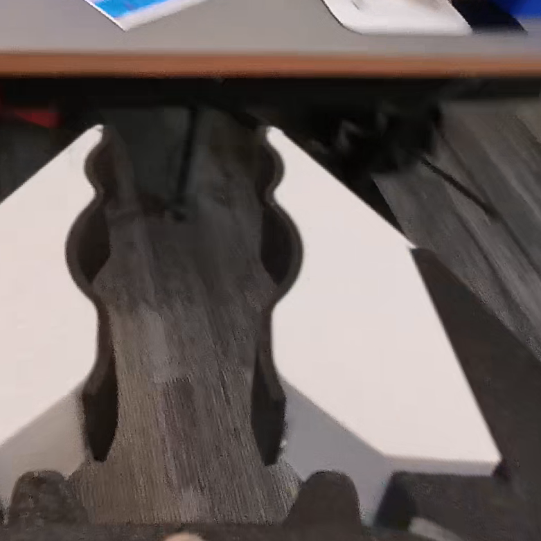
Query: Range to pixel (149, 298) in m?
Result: 1.27 meters or so.
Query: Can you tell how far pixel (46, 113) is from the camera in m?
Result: 1.37 meters from the camera.
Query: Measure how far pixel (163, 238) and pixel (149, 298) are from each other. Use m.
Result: My estimate is 0.17 meters.
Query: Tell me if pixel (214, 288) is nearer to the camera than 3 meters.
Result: Yes.
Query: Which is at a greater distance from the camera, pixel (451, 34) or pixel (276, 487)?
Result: That would be pixel (276, 487).
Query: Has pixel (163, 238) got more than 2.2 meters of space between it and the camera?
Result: No.
